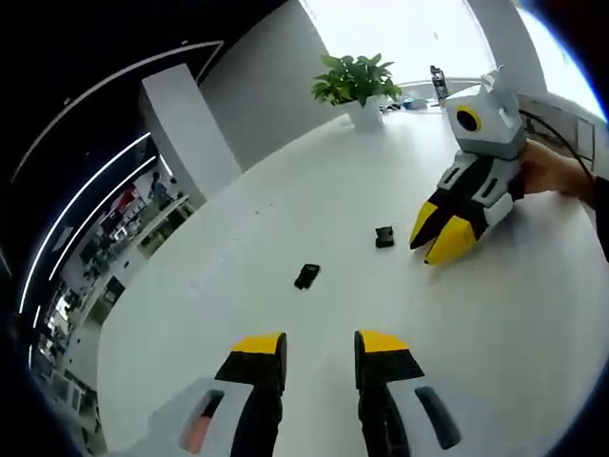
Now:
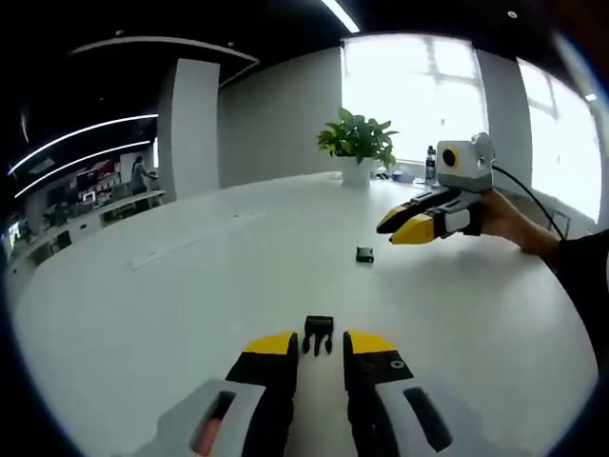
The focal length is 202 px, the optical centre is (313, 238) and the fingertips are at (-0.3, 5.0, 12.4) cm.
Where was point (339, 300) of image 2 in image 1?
[361, 300]
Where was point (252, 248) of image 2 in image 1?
[275, 252]
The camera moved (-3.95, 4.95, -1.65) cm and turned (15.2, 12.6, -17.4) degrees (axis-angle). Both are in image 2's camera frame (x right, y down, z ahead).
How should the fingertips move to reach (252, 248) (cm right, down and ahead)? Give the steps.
Match in image 1: (275, 252)
Lens distortion: small
Corrected for the turn = (275, 252) rotated by (-15.2, -12.6, 17.4) degrees = (212, 289)
Disparity in y = 289 - 248 = 41 px
Pixels from centre = 289 - 238 = 51 px
Depth = (focal length × move down - pixels from centre × move ahead) / disparity = (202 × 4.95 - 51 × (-1.65)) / 41 = (999.9 - (-84.15)) / 41 = 1084.05 / 41 = 26.4 cm
Right of the camera ≈ -8.2 cm
Down from the camera ≈ 1.4 cm
From the fingertips = (right, down, depth) - fingertips = (-8.2, 1.4, 26.4) - (-0.3, 5.0, 12.4) = (-7.9, -3.6, 14.0) cm
Would the fingertips close on that exact spot? no
